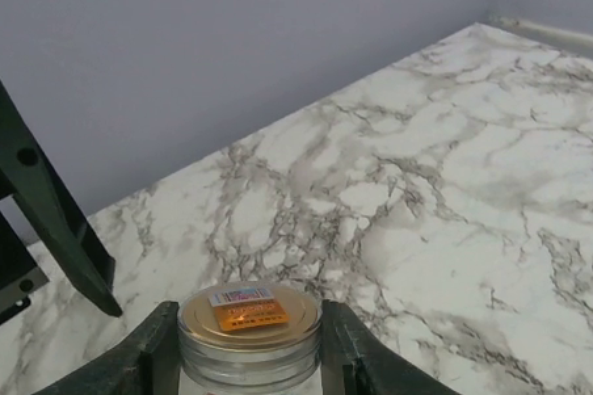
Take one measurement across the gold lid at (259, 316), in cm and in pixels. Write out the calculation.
True size ≈ 3.7 cm
Edges: (179, 316), (320, 316)
Size in the image = 320 - 179 = 141 px
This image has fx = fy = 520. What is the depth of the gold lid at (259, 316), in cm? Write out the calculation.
Depth = focal length * true size / size in the image = 520 * 3.7 / 141 = 13.6 cm
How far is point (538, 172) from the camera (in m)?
0.387
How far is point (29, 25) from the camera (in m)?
0.609
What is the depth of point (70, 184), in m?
0.719
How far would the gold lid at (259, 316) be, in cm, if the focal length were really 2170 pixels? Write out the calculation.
Depth = focal length * true size / size in the image = 2170 * 3.7 / 141 = 56.9 cm
